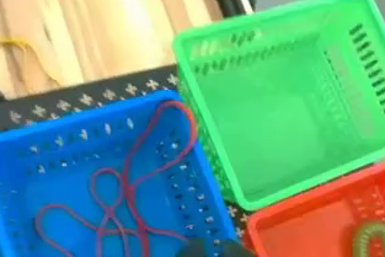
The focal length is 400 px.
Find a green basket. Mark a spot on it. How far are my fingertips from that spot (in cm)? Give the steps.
Where the fingertips would meet: pixel (219, 253), depth ≈ 10.9 cm
Green basket: pixel (301, 90), depth ≈ 31.2 cm
Ahead = object depth − fingertip depth = 31.2 − 10.9 = 20.3 cm
Right of the fingertips ≈ 8.4 cm
Down from the fingertips ≈ -9.3 cm
Distance = √(ahead² + right² + down²) = √(20.3² + 8.4² + (-9.3)²) = 23.9 cm
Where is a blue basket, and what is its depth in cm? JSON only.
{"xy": [88, 209], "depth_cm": 25.3}
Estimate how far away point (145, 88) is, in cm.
28.3
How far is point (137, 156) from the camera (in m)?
0.265
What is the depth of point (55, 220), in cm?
24.8
